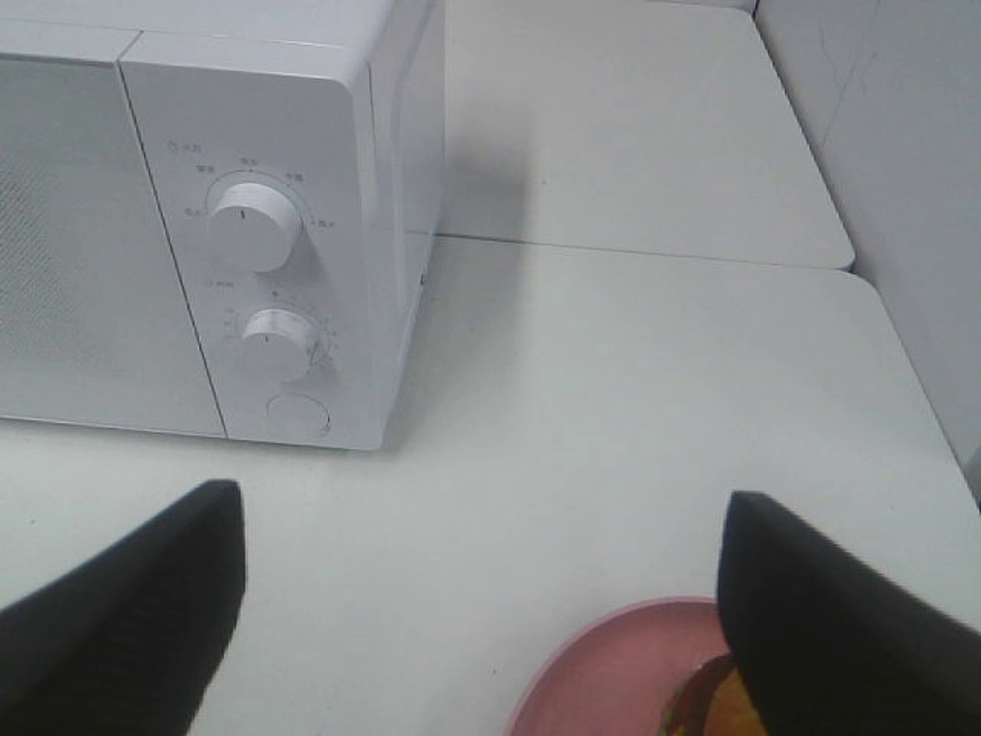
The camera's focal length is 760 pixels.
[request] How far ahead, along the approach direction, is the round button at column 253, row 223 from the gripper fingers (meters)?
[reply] 0.225 m.
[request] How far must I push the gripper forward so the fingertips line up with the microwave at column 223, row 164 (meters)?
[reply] 0.236 m.
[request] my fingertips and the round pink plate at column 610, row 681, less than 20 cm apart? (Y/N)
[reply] N.
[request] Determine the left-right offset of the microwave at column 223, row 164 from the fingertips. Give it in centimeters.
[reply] Left 11.0 cm.
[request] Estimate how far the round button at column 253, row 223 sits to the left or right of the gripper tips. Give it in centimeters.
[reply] Left 9.7 cm.
